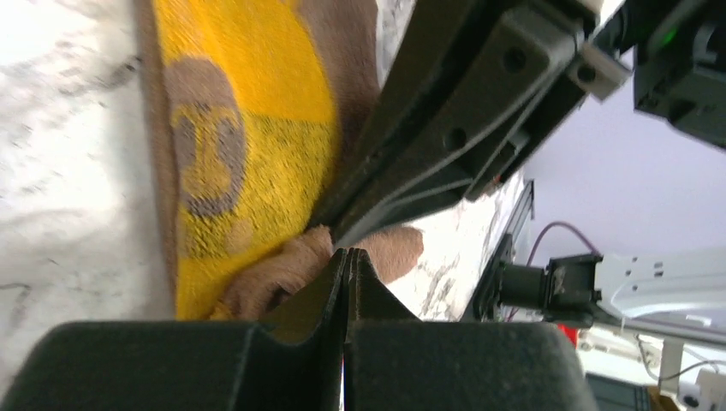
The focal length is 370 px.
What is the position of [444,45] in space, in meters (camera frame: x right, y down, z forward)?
(0.027, -0.056, 0.127)

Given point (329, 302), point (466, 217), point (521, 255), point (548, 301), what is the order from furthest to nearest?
point (521, 255)
point (548, 301)
point (466, 217)
point (329, 302)

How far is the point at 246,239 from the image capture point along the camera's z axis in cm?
13.2

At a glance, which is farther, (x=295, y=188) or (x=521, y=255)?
(x=521, y=255)

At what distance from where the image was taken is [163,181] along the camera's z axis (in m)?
0.120

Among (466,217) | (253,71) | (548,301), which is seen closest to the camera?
(253,71)

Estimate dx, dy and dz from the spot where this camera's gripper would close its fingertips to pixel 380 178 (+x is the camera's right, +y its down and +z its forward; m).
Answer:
(0.013, -0.031, 0.003)

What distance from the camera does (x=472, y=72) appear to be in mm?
124

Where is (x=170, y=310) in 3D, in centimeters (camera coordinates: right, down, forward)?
(-6.7, 3.4, 12.7)

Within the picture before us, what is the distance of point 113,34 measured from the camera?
0.107m

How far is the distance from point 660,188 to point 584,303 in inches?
14.13

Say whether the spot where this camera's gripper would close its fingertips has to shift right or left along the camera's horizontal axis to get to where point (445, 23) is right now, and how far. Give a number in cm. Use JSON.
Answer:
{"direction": "right", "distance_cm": 3.4}

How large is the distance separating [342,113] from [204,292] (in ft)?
0.329

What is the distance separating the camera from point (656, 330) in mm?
714

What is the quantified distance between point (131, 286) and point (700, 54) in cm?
24.0

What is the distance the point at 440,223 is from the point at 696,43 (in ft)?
0.705

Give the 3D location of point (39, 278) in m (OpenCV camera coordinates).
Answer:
(-0.085, 0.018, 0.096)

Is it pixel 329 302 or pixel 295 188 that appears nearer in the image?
pixel 329 302

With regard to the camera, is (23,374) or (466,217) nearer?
(23,374)

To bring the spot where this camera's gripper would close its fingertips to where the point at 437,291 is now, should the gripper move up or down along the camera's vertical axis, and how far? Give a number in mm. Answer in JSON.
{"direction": "down", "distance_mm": 58}

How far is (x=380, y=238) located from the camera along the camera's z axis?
0.601 ft

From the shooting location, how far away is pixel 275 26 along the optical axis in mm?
138

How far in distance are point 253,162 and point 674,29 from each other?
0.202m

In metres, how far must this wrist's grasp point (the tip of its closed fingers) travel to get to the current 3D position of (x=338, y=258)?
0.021

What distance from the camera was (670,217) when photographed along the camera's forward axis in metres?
0.652

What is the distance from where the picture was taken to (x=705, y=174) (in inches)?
23.59

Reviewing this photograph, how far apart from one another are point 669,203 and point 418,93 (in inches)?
28.38
